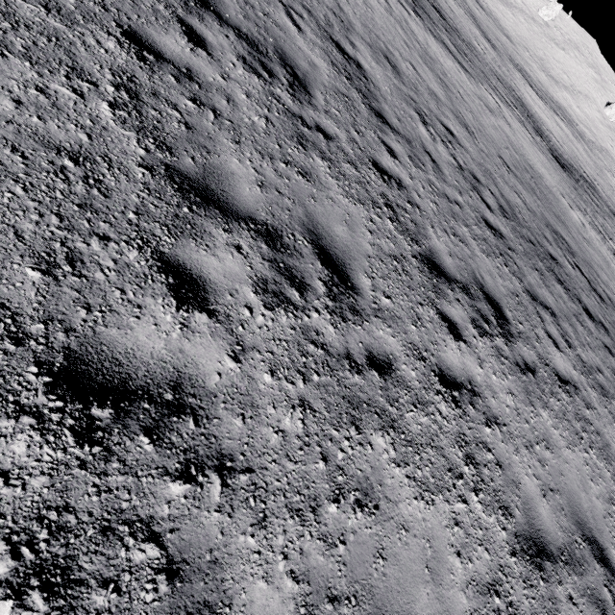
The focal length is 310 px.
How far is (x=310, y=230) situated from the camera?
4.05m

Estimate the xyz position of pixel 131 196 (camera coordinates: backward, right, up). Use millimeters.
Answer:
(-2787, -1598, 1006)

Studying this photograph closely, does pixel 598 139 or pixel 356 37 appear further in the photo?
pixel 598 139

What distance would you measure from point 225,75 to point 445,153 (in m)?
6.80

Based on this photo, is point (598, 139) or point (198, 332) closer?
point (198, 332)

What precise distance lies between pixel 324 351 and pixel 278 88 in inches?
180

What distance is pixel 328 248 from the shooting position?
4.09 metres

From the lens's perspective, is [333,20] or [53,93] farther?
[333,20]

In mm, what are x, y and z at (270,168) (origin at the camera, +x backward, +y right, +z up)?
(-4121, -496, 1861)

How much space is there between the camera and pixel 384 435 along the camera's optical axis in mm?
3271

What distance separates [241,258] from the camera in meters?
3.21

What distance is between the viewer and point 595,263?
1421 cm

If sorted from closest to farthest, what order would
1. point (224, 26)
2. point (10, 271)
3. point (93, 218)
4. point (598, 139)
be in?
point (10, 271) → point (93, 218) → point (224, 26) → point (598, 139)

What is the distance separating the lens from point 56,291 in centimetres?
215

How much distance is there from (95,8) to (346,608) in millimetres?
6478

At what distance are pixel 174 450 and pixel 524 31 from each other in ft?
278

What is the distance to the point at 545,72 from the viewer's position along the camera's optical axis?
172ft

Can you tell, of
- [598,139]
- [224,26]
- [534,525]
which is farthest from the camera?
[598,139]

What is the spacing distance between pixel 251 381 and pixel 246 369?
4.3 inches

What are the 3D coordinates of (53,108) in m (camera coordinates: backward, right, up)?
(-2.72, -2.25, 1.76)

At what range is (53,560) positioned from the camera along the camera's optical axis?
1633mm

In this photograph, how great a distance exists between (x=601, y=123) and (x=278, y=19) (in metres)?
78.8

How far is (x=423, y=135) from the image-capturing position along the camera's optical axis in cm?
838
